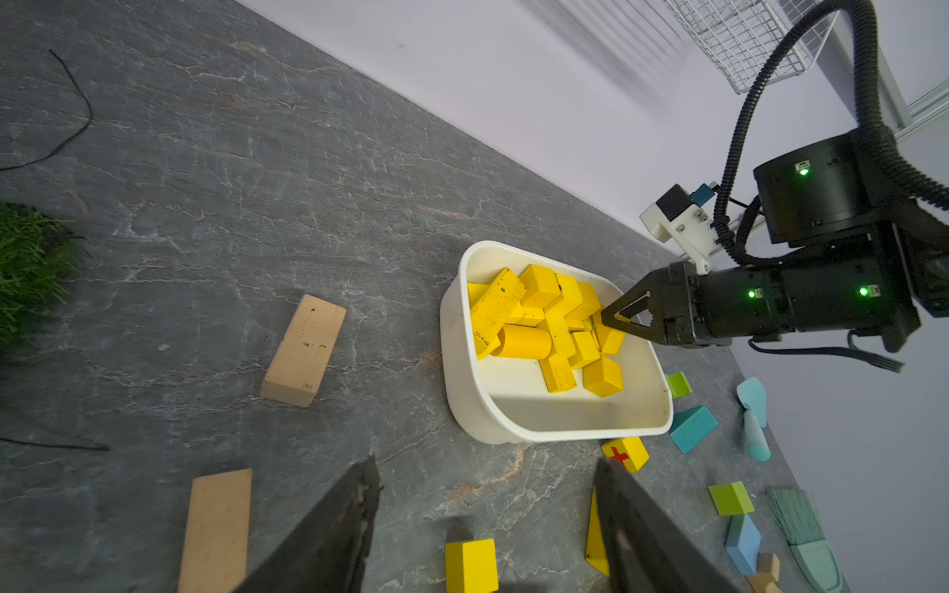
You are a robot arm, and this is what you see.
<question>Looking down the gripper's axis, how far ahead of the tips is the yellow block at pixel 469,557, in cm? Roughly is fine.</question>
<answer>5 centimetres</answer>
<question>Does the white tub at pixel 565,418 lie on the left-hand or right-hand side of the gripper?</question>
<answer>right</answer>
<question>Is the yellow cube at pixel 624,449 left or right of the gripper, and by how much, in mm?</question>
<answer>right: 144 millimetres</answer>
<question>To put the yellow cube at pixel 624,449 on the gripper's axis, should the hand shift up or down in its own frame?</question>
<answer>down</answer>
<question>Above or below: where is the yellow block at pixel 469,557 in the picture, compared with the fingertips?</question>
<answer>below</answer>
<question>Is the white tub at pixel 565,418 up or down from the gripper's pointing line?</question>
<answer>down</answer>
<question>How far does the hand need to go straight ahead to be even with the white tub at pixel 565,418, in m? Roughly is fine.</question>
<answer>0.18 metres</answer>
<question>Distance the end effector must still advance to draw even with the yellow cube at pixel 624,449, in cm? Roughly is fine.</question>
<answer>17 centimetres</answer>
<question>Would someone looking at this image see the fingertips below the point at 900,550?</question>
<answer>no</answer>
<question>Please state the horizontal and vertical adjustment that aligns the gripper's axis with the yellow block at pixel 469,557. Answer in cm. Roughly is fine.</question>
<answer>left: 1 centimetre / down: 14 centimetres</answer>
